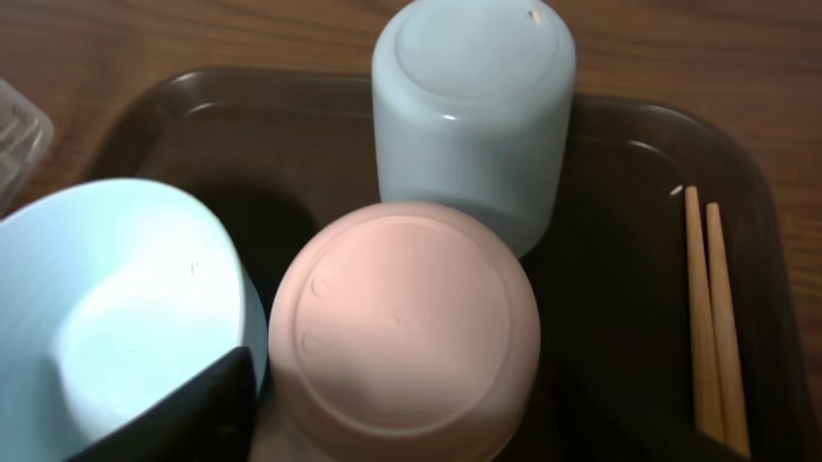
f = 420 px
[request] Looking down from my wrist, is the black tray at 254,136 off to my left?
A: Yes
B: No
[reply] A
[request] What move in the gripper's own frame would carry the fingertips to the pale pink cup at 403,333?
[reply] Left by 0 mm, then up by 19 mm, then back by 6 mm.
[request] vertical offset, wrist-cam image, gripper line to the black tray at 254,136
A: down by 25 mm
B: up by 25 mm
[reply] B
[request] How far does the arm still need to advance before the fingertips are even with the black tray at 254,136?
A: 145 mm
B: 90 mm
C: 233 mm
[reply] A
